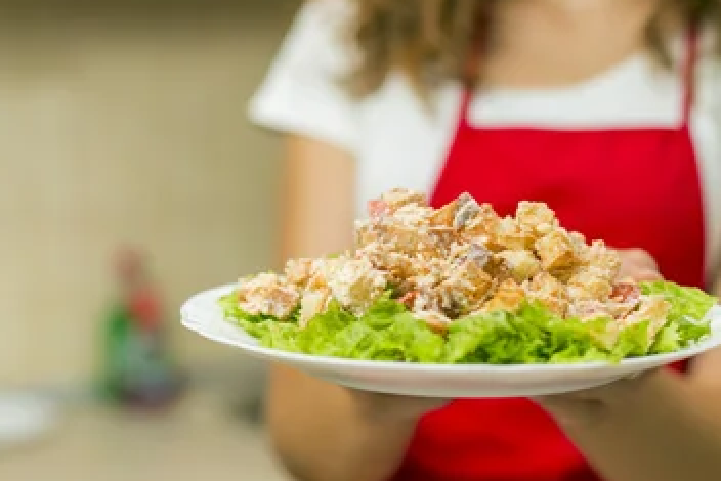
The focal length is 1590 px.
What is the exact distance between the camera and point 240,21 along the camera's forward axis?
98.0 inches

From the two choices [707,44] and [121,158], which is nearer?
[707,44]

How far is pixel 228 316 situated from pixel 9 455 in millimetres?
1280

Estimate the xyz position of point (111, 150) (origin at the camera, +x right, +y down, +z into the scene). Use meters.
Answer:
(-0.37, -0.14, 2.39)

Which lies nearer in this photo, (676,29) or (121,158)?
(676,29)

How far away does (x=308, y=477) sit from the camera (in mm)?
1224

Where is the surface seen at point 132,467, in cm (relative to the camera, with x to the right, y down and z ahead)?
(-29, 29, 203)

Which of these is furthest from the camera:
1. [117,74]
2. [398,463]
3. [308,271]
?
[117,74]

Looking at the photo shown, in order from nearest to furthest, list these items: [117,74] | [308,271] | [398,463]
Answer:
[308,271] → [398,463] → [117,74]

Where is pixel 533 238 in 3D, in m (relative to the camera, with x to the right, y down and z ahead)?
(0.09, 0.00, 0.88)

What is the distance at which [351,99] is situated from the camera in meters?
1.33

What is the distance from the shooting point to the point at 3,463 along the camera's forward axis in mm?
2050

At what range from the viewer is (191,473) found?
2001 mm

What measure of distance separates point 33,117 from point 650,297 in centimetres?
161

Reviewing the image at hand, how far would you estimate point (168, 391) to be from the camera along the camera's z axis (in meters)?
2.35

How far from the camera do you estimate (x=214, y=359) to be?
2.50 metres

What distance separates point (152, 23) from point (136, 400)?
1.87 feet

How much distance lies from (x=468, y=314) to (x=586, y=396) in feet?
0.39

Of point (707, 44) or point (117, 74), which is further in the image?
point (117, 74)

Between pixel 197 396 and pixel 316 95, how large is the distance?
3.77 ft

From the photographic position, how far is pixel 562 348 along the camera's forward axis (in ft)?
2.61

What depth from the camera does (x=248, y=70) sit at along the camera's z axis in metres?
2.50

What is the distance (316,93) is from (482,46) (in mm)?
145
